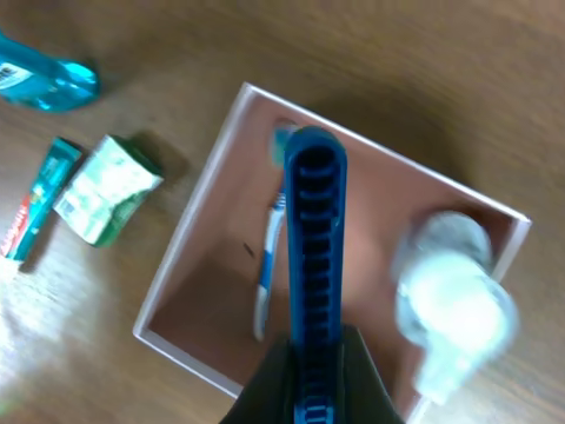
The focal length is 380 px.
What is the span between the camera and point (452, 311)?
6.23 inches

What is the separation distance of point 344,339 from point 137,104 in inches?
13.59

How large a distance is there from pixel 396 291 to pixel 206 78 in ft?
0.835

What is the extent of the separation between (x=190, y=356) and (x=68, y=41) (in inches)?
12.61

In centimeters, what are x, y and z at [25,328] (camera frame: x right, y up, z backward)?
(-26.5, -12.0, -40.3)

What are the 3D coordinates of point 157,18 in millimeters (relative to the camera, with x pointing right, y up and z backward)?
(-116, 180, -358)

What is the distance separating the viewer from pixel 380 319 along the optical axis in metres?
0.328

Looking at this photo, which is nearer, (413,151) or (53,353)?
(413,151)

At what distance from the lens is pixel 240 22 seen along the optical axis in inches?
13.49

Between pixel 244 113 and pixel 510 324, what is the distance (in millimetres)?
192

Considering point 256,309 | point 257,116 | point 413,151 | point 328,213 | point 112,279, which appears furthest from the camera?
point 112,279

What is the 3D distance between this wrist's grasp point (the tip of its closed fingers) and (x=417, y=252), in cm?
15.2

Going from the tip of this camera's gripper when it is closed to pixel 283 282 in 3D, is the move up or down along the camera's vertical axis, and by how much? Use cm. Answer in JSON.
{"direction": "down", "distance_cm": 2.8}

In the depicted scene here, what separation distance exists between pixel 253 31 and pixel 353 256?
0.716 feet

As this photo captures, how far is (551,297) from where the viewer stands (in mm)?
300

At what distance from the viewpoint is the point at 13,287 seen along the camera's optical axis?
403 millimetres

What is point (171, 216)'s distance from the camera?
14.32 inches

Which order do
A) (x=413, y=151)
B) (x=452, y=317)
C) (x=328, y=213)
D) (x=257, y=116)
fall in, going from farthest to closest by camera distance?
(x=413, y=151) > (x=257, y=116) > (x=452, y=317) > (x=328, y=213)

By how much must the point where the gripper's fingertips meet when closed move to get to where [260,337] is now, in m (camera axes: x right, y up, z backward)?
(-0.023, -0.079, -0.253)

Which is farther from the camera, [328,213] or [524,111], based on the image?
[524,111]

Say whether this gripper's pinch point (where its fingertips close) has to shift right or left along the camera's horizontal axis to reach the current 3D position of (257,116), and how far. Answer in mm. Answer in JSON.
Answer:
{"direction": "left", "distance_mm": 23}

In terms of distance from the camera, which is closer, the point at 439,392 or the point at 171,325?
the point at 439,392

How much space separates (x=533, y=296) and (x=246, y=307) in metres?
0.245

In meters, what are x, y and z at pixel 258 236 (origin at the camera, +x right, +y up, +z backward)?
(-0.021, -0.022, -0.347)

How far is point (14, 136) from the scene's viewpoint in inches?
15.51

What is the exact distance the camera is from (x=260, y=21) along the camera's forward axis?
0.339 m

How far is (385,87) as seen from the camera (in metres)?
0.320
